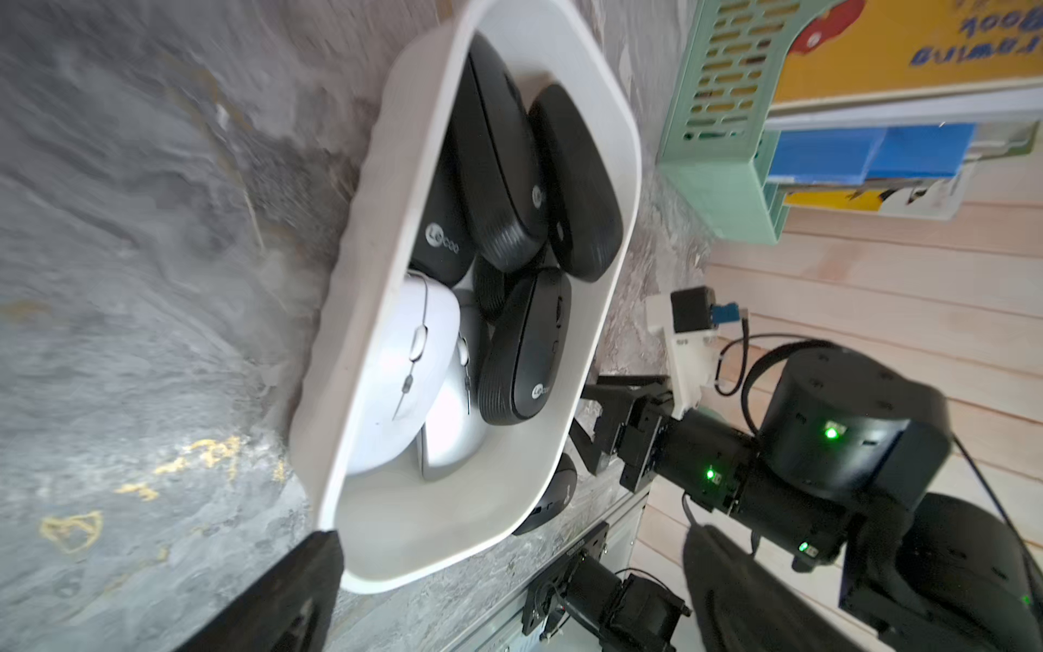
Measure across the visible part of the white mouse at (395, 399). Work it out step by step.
True span ~ 8.5 cm
Edge pixels: (365, 471), (444, 286)
Apparent span = sqrt((444 - 365)**2 + (471 - 286)**2) = 201 px
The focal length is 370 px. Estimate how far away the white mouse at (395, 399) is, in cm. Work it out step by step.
Depth = focal length * true span / apparent span = 370 * 8.5 / 201 = 15.6 cm
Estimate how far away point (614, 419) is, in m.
0.27
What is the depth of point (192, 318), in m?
0.14
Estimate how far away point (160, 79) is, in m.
0.12
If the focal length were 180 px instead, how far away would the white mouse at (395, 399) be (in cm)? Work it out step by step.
Depth = focal length * true span / apparent span = 180 * 8.5 / 201 = 7.6 cm
